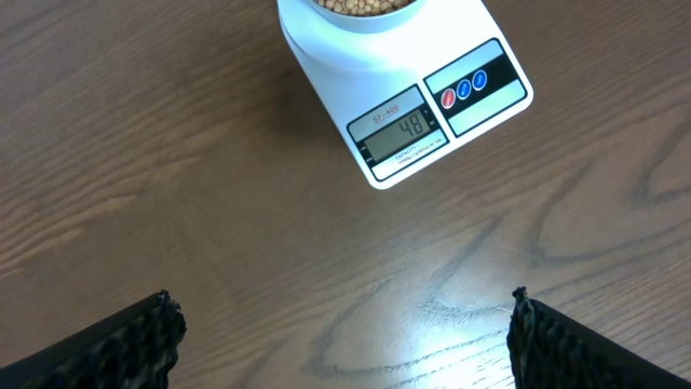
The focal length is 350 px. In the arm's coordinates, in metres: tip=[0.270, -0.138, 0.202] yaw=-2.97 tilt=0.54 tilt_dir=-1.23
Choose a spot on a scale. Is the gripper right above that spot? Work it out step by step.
Scale: at (414, 70)
Going straight down, the gripper lands at: (370, 252)
Gap right in the image ≈ 0.037 m
Gap up in the image ≈ 0.148 m
Image right, in the arm's axes = (cos(yaw), sin(yaw)) = (cos(-2.97), sin(-2.97)) = (-0.985, -0.171)
Image up, in the arm's axes = (-sin(yaw), cos(yaw)) = (0.171, -0.985)
Move = gap right · image right + gap up · image up = 0.037 · (-0.985, -0.171) + 0.148 · (0.171, -0.985) = (-0.011, -0.152) m
Goal = tip + move = (0.270, -0.138) + (-0.011, -0.152) = (0.259, -0.290) m
Distance to move = √((-0.011)² + (-0.152)²) = 0.152 m
Lined up (within 0.02 m)? 0.152 ≥ 0.02, so no
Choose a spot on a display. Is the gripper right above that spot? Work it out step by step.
Display: at (408, 129)
Going straight down, the gripper lands at: (370, 252)
Gap right in the image ≈ 0.032 m
Gap up in the image ≈ 0.102 m
Image right, in the arm's axes = (cos(yaw), sin(yaw)) = (cos(-2.97), sin(-2.97)) = (-0.985, -0.171)
Image up, in the arm's axes = (-sin(yaw), cos(yaw)) = (0.171, -0.985)
Move = gap right · image right + gap up · image up = 0.032 · (-0.985, -0.171) + 0.102 · (0.171, -0.985) = (-0.014, -0.106) m
Goal = tip + move = (0.270, -0.138) + (-0.014, -0.106) = (0.256, -0.244) m
Distance to move = √((-0.014)² + (-0.106)²) = 0.107 m
Lined up (within 0.02 m)? 0.107 ≥ 0.02, so no
